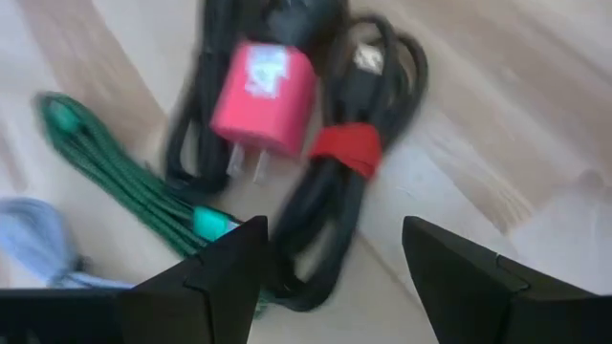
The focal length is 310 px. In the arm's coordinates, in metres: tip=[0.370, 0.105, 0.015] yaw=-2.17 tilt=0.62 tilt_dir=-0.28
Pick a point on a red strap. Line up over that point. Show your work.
Red strap: at (344, 148)
Spot straight below the gripper: (340, 227)
Error right in the image ≈ 0.002 m
Error up in the image ≈ 0.029 m
Image right, in the arm's axes = (cos(yaw), sin(yaw)) = (cos(-2.17), sin(-2.17)) = (-0.564, -0.826)
Image up, in the arm's axes = (-sin(yaw), cos(yaw)) = (0.826, -0.564)
Move = error right · image right + error up · image up = 0.002 · (-0.564, -0.826) + 0.029 · (0.826, -0.564) = (0.023, -0.018) m
New position = tip + move = (0.370, 0.105) + (0.023, -0.018) = (0.393, 0.087) m
Length of the move = √(0.023² + (-0.018)²) = 0.029 m
Lined up already (within 0.02 m)? 0.029 ≥ 0.02, so no
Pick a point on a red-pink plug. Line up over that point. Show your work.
Red-pink plug: at (263, 86)
Spot straight below the gripper: (340, 227)
Error right in the image ≈ -0.029 m
Error up in the image ≈ 0.054 m
Image right, in the arm's axes = (cos(yaw), sin(yaw)) = (cos(-2.17), sin(-2.17)) = (-0.564, -0.826)
Image up, in the arm's axes = (-sin(yaw), cos(yaw)) = (0.826, -0.564)
Move = error right · image right + error up · image up = -0.029 · (-0.564, -0.826) + 0.054 · (0.826, -0.564) = (0.061, -0.007) m
New position = tip + move = (0.370, 0.105) + (0.061, -0.007) = (0.431, 0.098) m
Length of the move = √(0.061² + (-0.007)²) = 0.061 m
Lined up already (within 0.02 m)? 0.061 ≥ 0.02, so no
